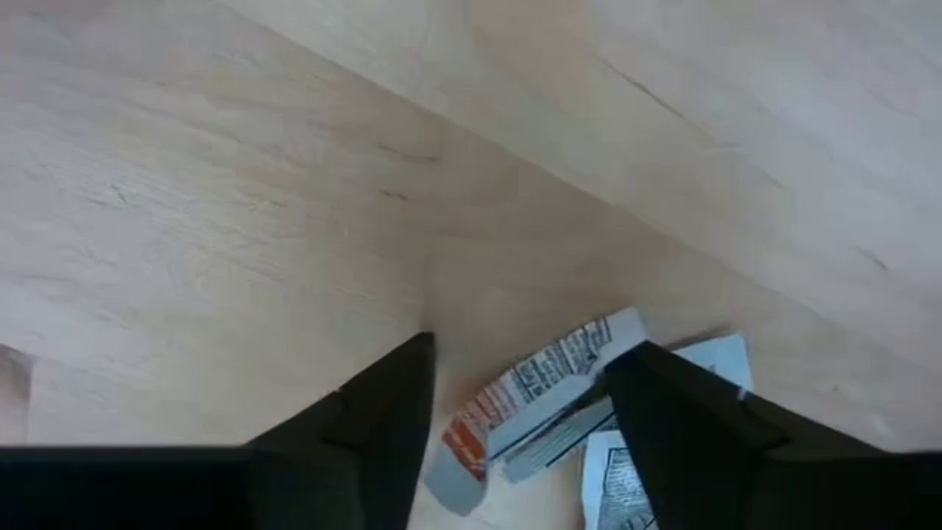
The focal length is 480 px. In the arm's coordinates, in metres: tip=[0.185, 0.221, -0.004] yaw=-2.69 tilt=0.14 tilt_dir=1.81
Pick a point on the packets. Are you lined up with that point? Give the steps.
Packets: at (552, 389)
Going straight down, the gripper lands at: (520, 348)
Error right in the picture: about 0.006 m
Error up in the picture: about -0.001 m
Picture right, in the arm's axes = (cos(yaw), sin(yaw)) = (cos(-2.69), sin(-2.69)) = (-0.900, -0.436)
Picture up, in the arm's axes = (-sin(yaw), cos(yaw)) = (0.436, -0.900)
Move = error right * picture right + error up * picture up = 0.006 * (-0.900, -0.436) + (-0.001) * (0.436, -0.900) = (-0.006, -0.002) m
Target = tip + move = (0.185, 0.221) + (-0.006, -0.002) = (0.179, 0.219) m
Distance to move = sqrt((-0.006)^2 + (-0.002)^2) = 0.006 m
Lined up (within 0.02 m)? 0.006 < 0.02, so yes
